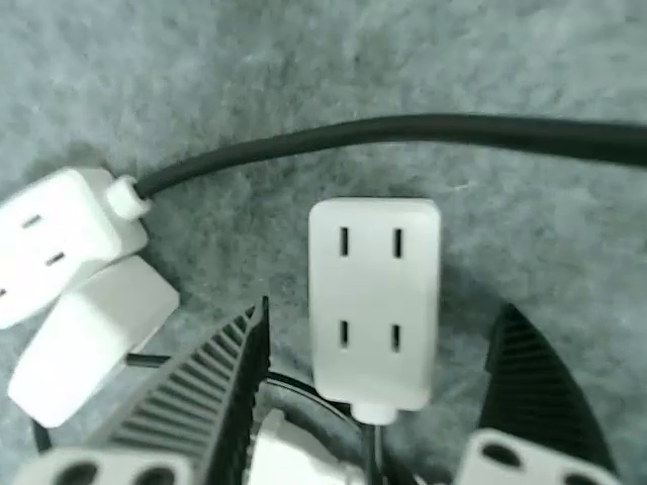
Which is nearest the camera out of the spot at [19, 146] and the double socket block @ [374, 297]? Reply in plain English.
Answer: The double socket block @ [374, 297] is closest.
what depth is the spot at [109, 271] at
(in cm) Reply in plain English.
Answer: It's about 12.8 cm away.
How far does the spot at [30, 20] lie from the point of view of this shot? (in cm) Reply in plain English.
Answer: The depth is 14.1 cm.
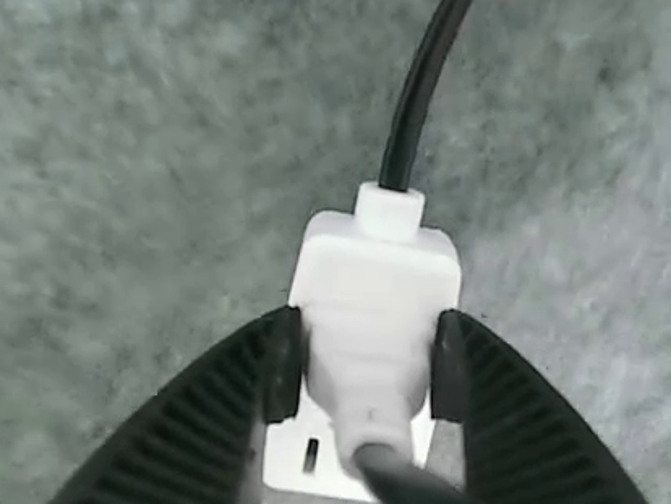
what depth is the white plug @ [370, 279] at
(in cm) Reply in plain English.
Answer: It's about 11.7 cm away.
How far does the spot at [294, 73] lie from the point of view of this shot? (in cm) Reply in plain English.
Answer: The depth is 12.2 cm.
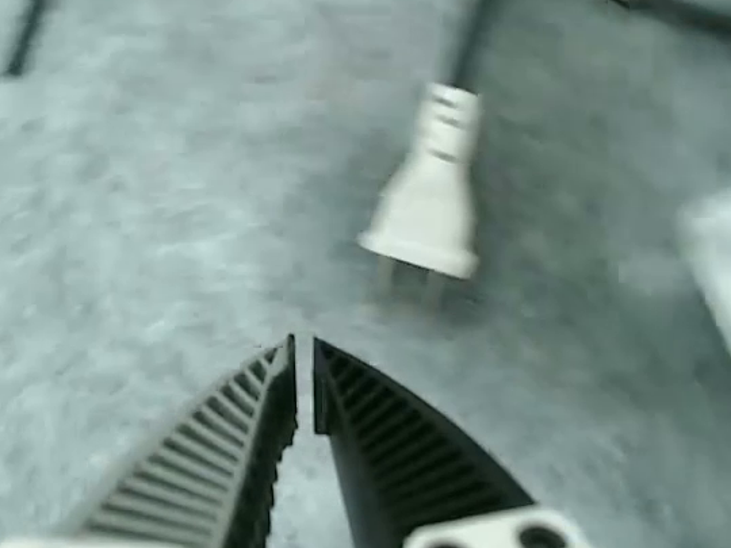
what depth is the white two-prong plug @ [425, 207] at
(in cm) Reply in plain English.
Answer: It's about 12.6 cm away.
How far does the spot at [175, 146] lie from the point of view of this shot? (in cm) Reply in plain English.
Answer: The depth is 15.0 cm.
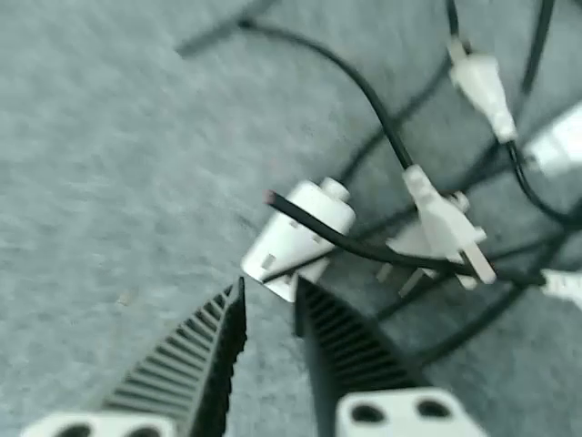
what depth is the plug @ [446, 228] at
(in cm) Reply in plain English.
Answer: It's about 16.2 cm away.
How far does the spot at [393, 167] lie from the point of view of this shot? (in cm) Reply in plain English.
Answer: The depth is 19.7 cm.
